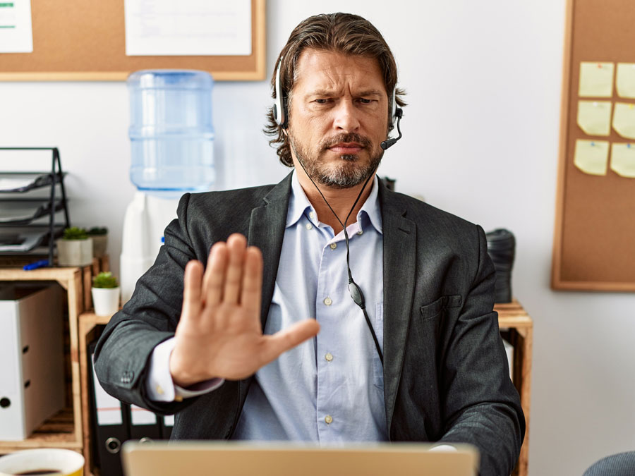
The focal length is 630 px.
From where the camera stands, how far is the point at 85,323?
1.83 m

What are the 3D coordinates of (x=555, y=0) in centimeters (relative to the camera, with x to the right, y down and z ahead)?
(77, -77, 202)

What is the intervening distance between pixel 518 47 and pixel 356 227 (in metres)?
1.07

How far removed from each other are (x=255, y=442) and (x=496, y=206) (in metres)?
1.24

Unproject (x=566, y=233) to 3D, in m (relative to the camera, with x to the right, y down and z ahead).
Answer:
(0.83, -0.02, 2.09)

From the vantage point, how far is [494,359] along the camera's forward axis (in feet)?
4.12

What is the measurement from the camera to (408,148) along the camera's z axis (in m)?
2.09

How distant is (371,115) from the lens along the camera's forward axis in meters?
1.32

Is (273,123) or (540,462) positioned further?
(540,462)

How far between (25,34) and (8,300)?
89 cm

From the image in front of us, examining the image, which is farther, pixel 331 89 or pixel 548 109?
pixel 548 109

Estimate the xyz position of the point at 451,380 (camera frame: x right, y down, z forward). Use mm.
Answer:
(274, 292, 1287)

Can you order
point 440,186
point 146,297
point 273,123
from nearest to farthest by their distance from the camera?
1. point 146,297
2. point 273,123
3. point 440,186

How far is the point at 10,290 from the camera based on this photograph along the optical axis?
1.91 meters

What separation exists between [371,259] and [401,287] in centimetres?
10

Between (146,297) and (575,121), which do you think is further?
(575,121)

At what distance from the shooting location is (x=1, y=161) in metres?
2.12

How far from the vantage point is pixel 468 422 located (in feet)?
3.79

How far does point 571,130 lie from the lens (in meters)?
2.05

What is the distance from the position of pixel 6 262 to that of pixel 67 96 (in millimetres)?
579

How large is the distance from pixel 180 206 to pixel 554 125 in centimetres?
132

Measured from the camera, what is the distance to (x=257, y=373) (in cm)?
125

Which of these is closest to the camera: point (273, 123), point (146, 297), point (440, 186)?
point (146, 297)
